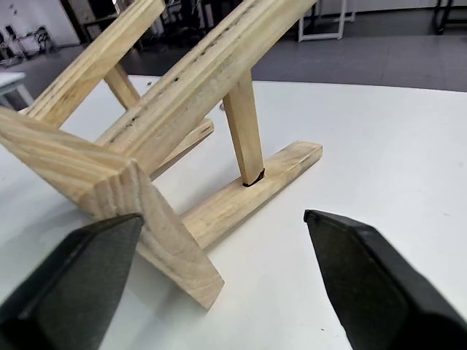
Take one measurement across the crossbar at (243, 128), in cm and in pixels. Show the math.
Actual size ≈ 2.4 cm
Endpoints: (230, 130), (257, 126)
Apparent size = √((257 − 230)² + (130 − 126)²) = 27 px
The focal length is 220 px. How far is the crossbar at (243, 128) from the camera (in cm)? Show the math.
Depth = focal length × actual size ÷ apparent size = 220 × 2.4 ÷ 27 = 19.6 cm
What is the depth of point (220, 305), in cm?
16.5
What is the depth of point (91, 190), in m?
0.09
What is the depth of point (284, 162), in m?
0.24
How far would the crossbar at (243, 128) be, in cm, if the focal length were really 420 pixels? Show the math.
Depth = focal length × actual size ÷ apparent size = 420 × 2.4 ÷ 27 = 37.3 cm
